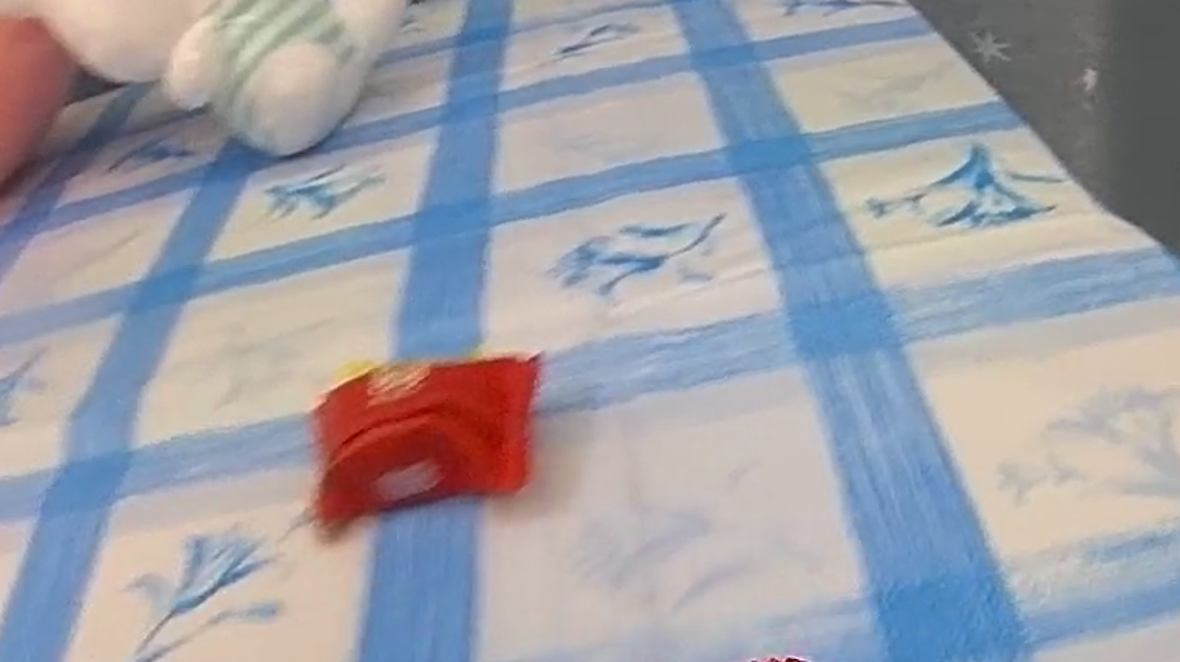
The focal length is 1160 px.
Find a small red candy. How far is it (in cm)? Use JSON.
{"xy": [399, 428], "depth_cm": 27.2}
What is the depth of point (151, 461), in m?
0.315
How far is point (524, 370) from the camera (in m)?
0.296
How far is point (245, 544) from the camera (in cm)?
28.3
